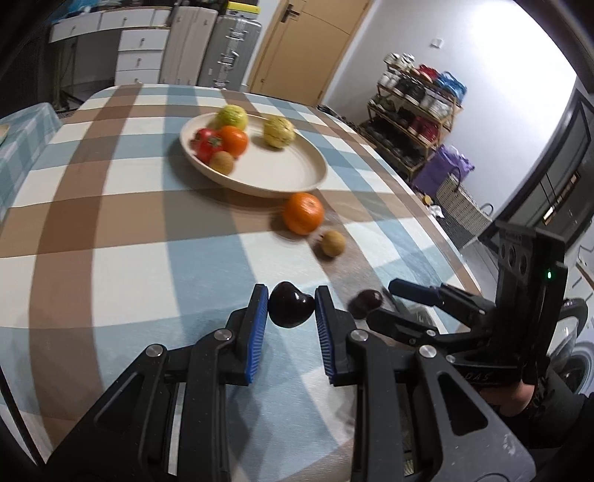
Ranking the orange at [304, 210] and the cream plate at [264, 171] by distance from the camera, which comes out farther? cream plate
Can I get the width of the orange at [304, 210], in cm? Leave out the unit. 3.8
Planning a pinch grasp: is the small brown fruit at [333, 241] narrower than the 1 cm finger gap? No.
